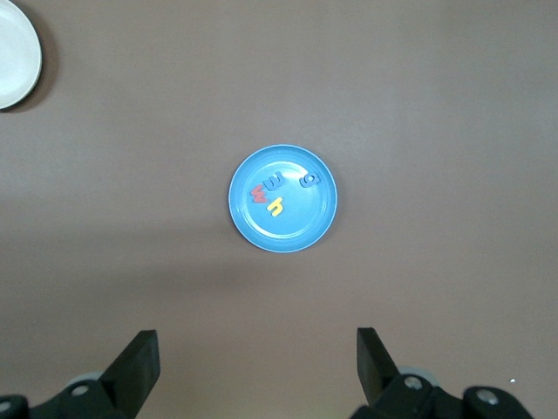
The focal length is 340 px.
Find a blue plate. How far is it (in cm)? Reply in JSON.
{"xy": [283, 191], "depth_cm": 63.0}
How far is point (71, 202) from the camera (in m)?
0.633
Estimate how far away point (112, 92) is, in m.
0.613
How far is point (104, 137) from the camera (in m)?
0.621
